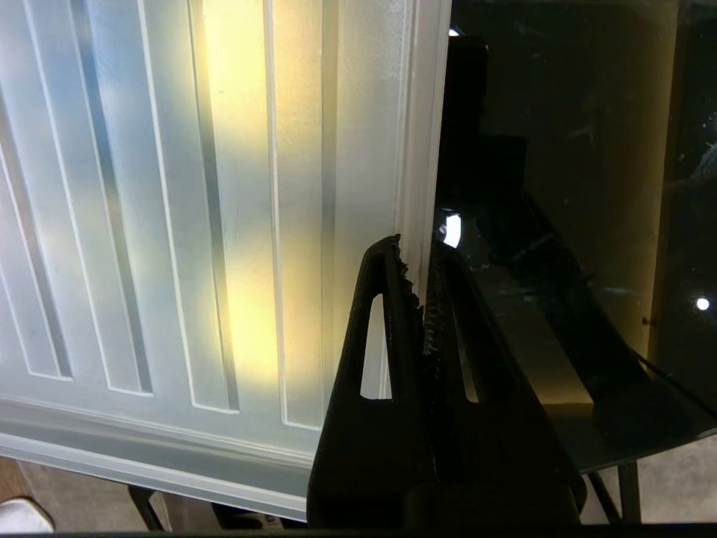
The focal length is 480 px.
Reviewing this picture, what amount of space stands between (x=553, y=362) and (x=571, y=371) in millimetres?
11

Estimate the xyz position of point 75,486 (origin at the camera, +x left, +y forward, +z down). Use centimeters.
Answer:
(54.8, 92.7, 41.9)

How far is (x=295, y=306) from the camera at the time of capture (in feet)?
0.548

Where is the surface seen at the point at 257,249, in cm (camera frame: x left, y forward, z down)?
(3.4, 16.3, -0.7)

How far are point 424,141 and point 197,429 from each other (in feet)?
0.473

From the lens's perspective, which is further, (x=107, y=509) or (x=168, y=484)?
(x=107, y=509)

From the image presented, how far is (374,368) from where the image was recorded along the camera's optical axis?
0.160 metres

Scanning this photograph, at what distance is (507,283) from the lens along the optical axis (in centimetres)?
21.4

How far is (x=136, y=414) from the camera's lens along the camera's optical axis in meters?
0.197

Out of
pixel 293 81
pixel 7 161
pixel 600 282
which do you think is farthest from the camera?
pixel 600 282

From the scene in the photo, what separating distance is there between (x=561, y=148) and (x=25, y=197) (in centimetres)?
20.1

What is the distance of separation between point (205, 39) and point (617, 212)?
16.6 cm

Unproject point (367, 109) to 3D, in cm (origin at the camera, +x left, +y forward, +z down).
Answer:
(-0.3, 14.0, -4.7)

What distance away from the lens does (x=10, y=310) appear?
192 mm

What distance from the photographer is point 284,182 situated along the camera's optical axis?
15.3cm

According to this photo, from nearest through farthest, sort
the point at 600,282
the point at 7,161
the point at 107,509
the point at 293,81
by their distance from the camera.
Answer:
the point at 293,81 < the point at 7,161 < the point at 600,282 < the point at 107,509

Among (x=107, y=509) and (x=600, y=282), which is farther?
(x=107, y=509)

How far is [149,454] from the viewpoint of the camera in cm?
18.8

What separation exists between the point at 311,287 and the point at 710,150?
16.0 cm

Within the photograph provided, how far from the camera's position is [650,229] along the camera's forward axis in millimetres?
195

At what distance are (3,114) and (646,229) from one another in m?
0.244

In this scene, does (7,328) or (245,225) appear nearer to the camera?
(245,225)

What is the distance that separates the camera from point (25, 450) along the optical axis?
0.196 meters
